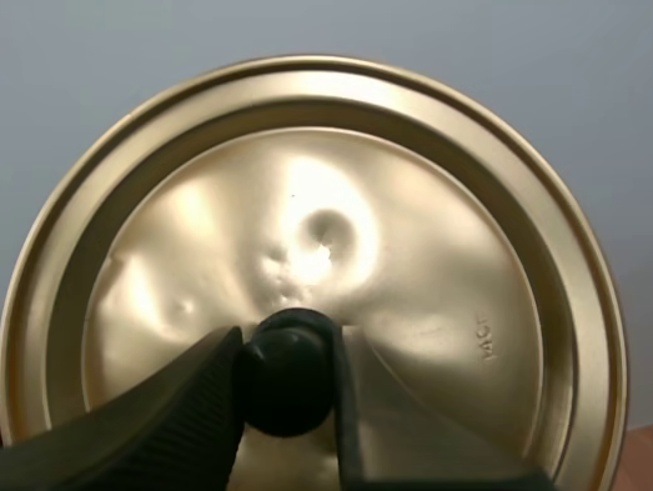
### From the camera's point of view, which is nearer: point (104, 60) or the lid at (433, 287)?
the lid at (433, 287)

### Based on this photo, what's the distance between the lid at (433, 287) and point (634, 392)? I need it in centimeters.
53.9cm

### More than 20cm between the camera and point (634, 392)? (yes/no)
yes

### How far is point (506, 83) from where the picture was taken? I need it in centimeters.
37.6cm

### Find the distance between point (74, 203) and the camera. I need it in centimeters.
15.2cm

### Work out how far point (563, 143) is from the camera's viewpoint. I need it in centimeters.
40.1cm

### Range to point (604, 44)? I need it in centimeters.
36.3cm

